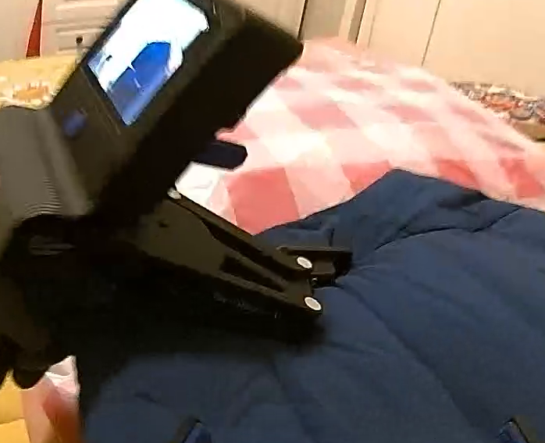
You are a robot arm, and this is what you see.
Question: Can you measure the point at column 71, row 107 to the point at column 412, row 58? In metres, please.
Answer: 1.658 metres

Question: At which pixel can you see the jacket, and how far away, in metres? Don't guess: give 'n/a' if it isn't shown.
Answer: column 428, row 353, 0.167 metres

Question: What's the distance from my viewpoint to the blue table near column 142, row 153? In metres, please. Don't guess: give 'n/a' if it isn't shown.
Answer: n/a

